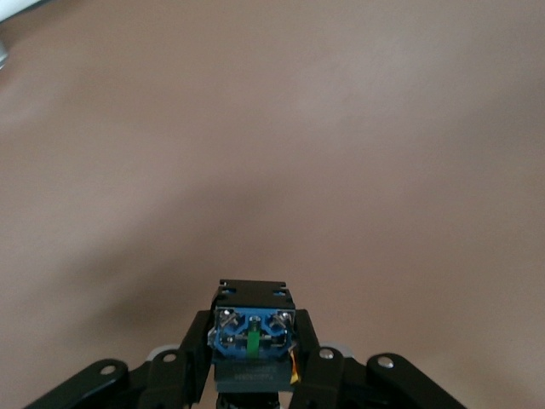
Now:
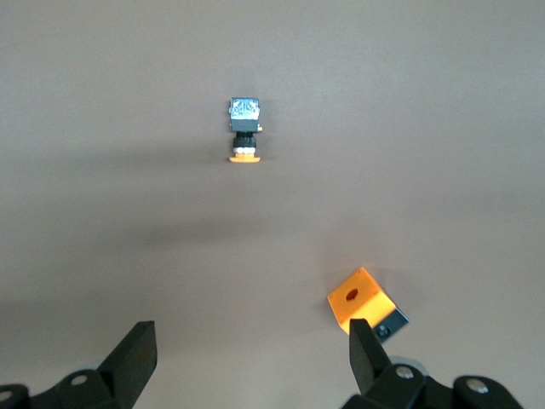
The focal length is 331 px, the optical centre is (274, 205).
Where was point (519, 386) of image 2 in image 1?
out of view
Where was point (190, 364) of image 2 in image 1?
[487, 318]
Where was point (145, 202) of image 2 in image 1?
[411, 176]
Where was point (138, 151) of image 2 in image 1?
[394, 133]
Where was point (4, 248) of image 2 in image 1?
[303, 262]
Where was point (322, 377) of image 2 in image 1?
out of view
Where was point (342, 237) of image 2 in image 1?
out of view
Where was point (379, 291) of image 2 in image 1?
out of view
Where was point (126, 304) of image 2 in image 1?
[416, 278]
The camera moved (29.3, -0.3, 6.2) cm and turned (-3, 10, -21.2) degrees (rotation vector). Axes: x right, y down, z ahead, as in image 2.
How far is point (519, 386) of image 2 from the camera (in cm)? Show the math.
Match in image 1: out of view, so can't triangulate
Estimated depth ≈ 56.9 cm
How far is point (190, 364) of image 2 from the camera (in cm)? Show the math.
Match in image 1: (487, 318)
Lens distortion: small
Corrected for the turn = (487, 318) rotated by (3, -10, 21.2) degrees = (366, 344)
Disparity in x = 366 − 190 = 176 px
Pixels from centre = 366 − 274 = 92 px
Depth = (focal length × move right − pixels from centre × move ahead) ÷ disparity = (331 × 29.3 − 92 × 6.2) ÷ 176 = (9698.3 − 570.4) ÷ 176 = 9127.9 ÷ 176 = 51.9 cm
